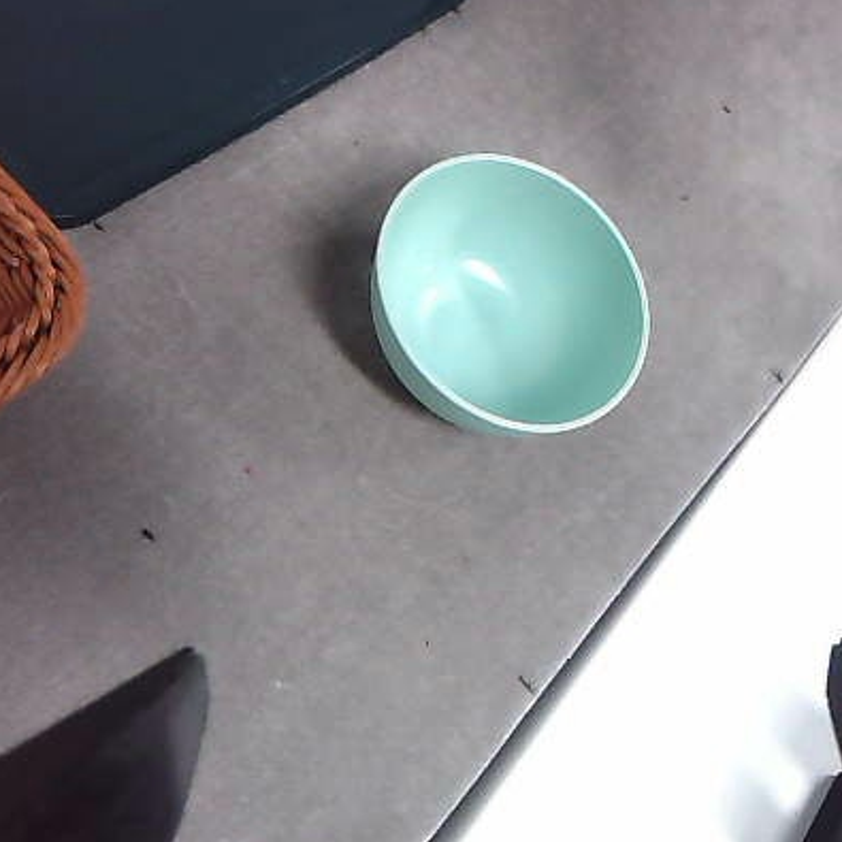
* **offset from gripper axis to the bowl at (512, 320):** 1 centimeter to the left / 3 centimeters down
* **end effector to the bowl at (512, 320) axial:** 33 centimeters
